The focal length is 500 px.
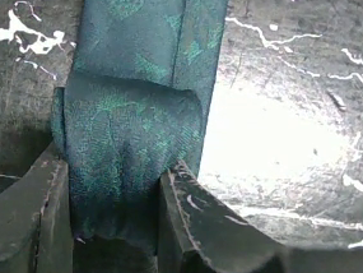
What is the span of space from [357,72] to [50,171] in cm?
11.3

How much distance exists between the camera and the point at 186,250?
0.08 meters

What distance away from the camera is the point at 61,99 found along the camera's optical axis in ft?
0.40

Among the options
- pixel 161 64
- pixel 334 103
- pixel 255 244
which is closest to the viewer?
pixel 255 244

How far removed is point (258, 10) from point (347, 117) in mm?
46

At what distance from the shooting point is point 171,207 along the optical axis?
0.10 metres

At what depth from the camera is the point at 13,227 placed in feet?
0.27

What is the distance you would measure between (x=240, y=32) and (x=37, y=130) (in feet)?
0.24

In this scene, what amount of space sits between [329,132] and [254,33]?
4.1 cm

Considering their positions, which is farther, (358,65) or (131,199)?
(358,65)

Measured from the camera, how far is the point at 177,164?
0.12 meters

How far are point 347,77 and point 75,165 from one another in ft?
0.33

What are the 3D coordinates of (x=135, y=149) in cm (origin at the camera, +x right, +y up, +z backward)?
(-1.1, -0.3, -11.8)

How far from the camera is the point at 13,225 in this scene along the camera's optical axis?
0.269 ft

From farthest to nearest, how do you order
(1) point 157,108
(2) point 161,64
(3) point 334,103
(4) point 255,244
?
(3) point 334,103 > (2) point 161,64 > (1) point 157,108 > (4) point 255,244

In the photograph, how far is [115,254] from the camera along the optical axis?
0.507ft

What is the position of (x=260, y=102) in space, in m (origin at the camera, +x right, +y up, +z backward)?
(0.025, 0.011, -0.166)

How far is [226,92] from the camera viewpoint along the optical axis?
164 mm

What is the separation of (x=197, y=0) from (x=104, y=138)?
2.47 inches

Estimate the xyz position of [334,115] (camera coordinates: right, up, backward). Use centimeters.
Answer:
(5.0, 0.7, -17.1)

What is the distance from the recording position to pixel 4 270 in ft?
0.20

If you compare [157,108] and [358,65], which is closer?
[157,108]

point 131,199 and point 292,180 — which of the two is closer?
point 131,199
